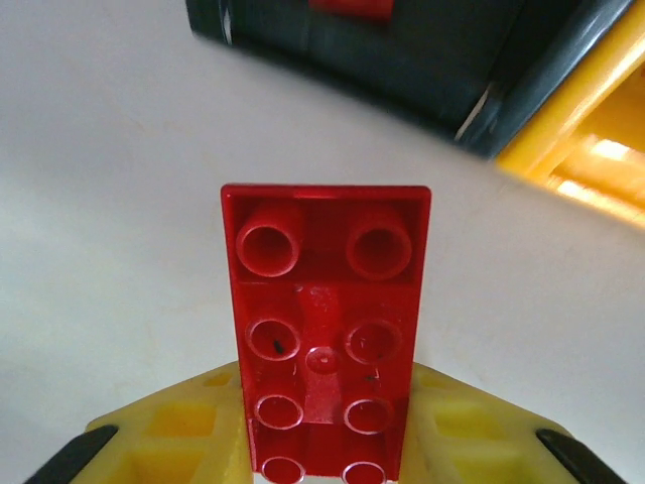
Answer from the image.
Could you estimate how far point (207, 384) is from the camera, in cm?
7.9 cm.
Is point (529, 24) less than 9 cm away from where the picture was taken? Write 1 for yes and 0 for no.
0
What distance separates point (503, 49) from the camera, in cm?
15.0 cm.
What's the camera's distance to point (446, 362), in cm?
18.9 cm.
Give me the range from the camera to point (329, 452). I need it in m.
0.080 m.
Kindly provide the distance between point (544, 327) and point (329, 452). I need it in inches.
5.6 in.
